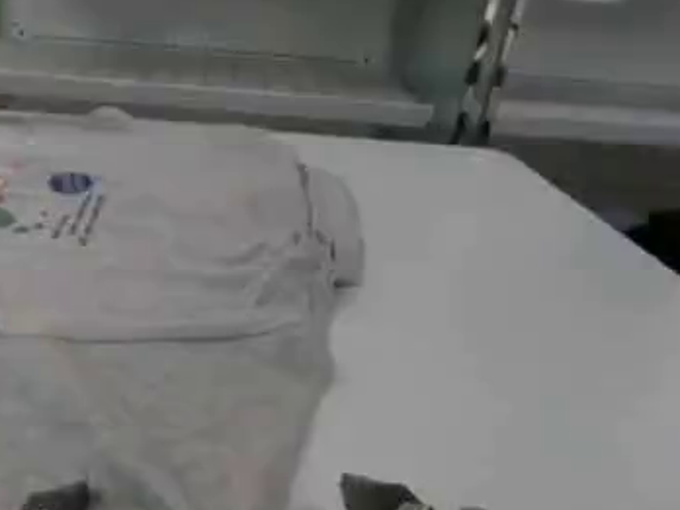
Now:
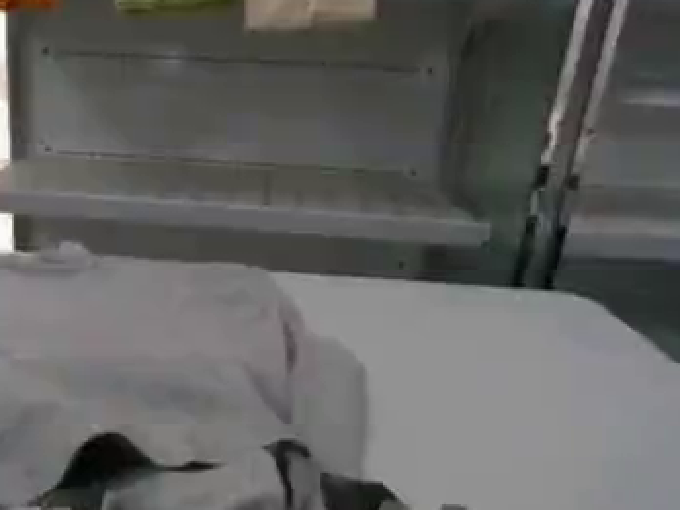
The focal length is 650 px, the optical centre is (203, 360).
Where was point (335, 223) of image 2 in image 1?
[299, 106]
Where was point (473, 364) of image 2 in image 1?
[424, 190]
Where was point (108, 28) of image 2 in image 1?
out of view
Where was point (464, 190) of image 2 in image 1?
[409, 78]
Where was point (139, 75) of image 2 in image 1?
out of view
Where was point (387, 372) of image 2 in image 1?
[366, 193]
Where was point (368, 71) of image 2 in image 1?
out of view
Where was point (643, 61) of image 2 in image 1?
out of view
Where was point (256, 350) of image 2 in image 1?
[275, 179]
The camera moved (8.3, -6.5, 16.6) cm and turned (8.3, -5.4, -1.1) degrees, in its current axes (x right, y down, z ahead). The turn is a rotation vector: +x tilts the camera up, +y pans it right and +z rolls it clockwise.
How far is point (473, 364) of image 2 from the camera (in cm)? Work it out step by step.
Same point in image 1: (424, 190)
Lens distortion: small
Without the rotation = (424, 190) rotated by (-8.3, 5.4, 1.1) degrees = (490, 288)
Shift in y = 288 - 364 = -76 px
Pixels from centre = 288 - 360 = -72 px
Depth = (focal length * move down - pixels from centre * move ahead) / shift = (650 * (-6.5) - (-72) * 16.6) / (-76) = (-4225 - (-1195.2)) / (-76) = -3029.8 / (-76) = 39.9 cm
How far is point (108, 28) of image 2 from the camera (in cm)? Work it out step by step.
Same point in image 1: out of view, so can't triangulate
Depth ≈ 129.8 cm
